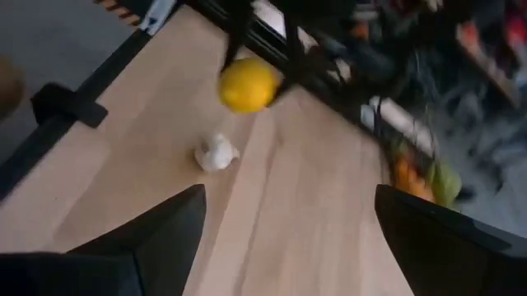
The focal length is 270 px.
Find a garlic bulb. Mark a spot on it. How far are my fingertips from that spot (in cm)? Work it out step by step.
Where the fingertips would meet: pixel (292, 194), depth ≈ 10.9 cm
Garlic bulb: pixel (216, 154), depth ≈ 30.0 cm
Forward = object depth - fingertip depth = 30.0 - 10.9 = 19.1 cm
Right of the fingertips ≈ -6.7 cm
Down from the fingertips ≈ -1.3 cm
Total distance = √(forward² + right² + down²) = √(19.1² + (-6.7)² + (-1.3)²) = 20.3 cm
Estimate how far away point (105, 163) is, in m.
0.27
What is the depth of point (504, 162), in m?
3.76
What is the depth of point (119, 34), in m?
0.34
